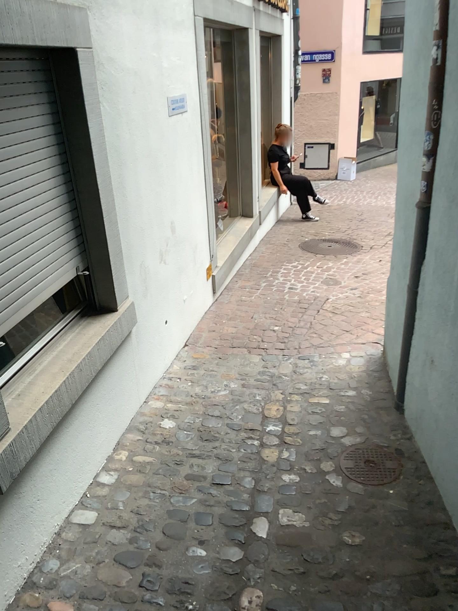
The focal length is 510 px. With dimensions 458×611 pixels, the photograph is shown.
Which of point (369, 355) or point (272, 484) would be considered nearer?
point (272, 484)

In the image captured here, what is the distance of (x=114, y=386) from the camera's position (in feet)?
8.26

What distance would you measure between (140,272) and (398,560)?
1.81m

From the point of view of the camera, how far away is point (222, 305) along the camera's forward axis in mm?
4309

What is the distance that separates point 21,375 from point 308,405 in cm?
157

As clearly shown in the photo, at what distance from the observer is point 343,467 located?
7.70 feet

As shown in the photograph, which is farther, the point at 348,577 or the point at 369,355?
the point at 369,355

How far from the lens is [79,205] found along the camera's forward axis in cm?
226

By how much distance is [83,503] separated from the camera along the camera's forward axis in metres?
2.15

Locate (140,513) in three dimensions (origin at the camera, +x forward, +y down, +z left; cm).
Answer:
(211, 89, 36)

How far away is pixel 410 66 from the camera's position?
233cm

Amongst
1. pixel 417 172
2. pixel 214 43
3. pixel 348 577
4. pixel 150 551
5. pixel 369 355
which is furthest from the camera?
pixel 214 43

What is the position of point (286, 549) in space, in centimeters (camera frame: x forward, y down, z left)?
(194, 96, -22)

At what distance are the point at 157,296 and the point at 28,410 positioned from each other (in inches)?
54.0

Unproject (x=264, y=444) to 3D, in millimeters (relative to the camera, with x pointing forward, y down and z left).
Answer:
(2561, 733, -186)

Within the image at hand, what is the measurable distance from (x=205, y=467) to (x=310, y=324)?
176cm

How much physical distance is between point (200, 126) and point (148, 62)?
3.61ft

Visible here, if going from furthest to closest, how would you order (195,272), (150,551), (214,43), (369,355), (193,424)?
(214,43) → (195,272) → (369,355) → (193,424) → (150,551)

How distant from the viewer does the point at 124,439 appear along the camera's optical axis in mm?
2572

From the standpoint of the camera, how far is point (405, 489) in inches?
85.7

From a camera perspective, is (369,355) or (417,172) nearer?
(417,172)

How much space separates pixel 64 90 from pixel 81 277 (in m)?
0.81

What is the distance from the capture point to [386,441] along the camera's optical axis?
2494 mm
